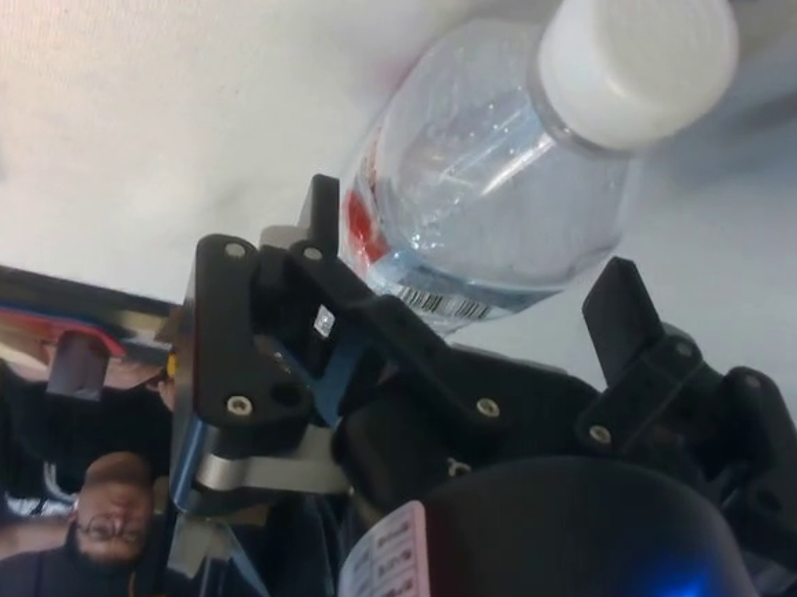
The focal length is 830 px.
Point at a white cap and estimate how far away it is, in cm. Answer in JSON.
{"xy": [632, 69], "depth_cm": 14.4}
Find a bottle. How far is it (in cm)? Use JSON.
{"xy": [482, 200], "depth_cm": 18.8}
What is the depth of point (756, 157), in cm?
25.7
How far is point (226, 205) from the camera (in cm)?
39.0
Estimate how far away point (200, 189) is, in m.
0.372
